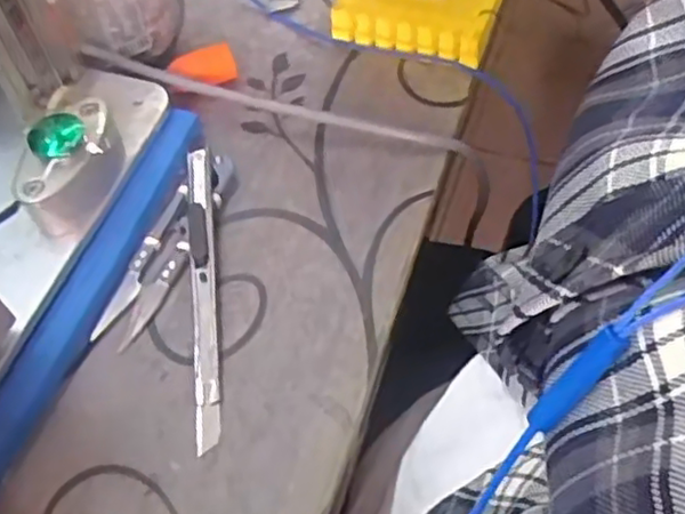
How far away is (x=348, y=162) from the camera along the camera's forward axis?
0.357 meters

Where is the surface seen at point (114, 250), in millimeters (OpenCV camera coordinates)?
(-99, -3, 321)

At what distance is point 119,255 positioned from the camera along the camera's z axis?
1.055ft

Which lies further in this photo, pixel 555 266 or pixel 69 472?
pixel 69 472

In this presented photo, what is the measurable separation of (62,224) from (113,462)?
0.101m

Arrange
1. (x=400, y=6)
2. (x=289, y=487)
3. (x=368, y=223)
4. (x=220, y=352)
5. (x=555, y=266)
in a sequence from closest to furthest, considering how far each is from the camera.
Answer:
(x=555, y=266)
(x=289, y=487)
(x=220, y=352)
(x=368, y=223)
(x=400, y=6)

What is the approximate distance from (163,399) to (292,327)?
0.195 ft

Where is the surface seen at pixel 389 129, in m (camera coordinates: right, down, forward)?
(0.023, -0.061, 0.354)

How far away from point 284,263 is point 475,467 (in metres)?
0.118

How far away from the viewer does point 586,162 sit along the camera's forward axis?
21.4 centimetres

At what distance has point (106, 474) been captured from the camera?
27.8cm

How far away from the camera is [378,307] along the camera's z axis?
0.312m

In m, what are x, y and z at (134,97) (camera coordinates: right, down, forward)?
(-0.101, -0.077, 0.356)

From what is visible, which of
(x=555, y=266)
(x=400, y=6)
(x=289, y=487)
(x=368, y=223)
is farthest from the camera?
(x=400, y=6)

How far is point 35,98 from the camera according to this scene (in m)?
0.341

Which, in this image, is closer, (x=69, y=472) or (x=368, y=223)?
(x=69, y=472)

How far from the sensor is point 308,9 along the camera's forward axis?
16.50 inches

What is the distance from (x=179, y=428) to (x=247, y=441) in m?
0.027

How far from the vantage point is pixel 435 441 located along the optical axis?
30.4 cm

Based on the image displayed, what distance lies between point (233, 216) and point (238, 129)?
5.4cm

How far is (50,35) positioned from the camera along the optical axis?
348mm

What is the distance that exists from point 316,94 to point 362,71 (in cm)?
2.8

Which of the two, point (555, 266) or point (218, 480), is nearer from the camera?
point (555, 266)
